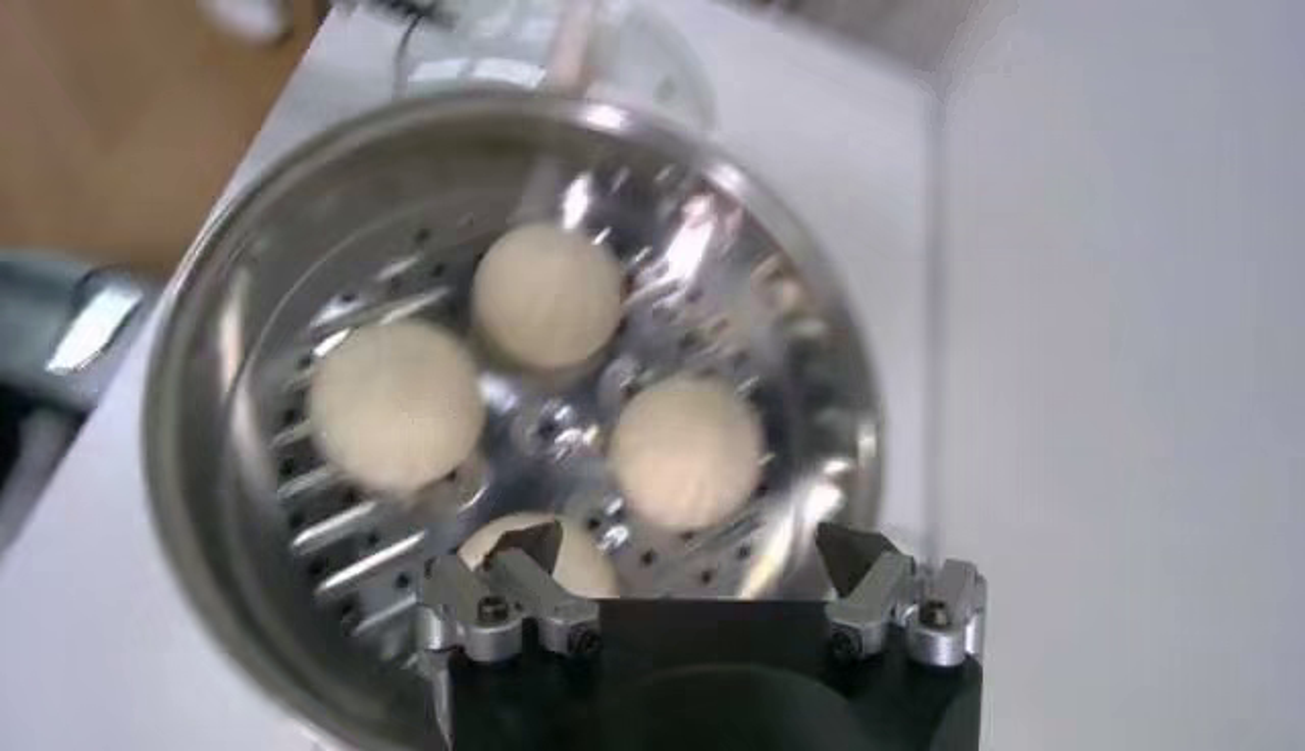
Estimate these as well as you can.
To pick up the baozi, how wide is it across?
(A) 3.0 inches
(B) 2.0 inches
A
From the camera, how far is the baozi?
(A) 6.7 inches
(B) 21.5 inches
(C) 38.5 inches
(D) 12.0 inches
D
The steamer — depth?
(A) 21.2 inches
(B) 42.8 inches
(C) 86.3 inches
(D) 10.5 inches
D
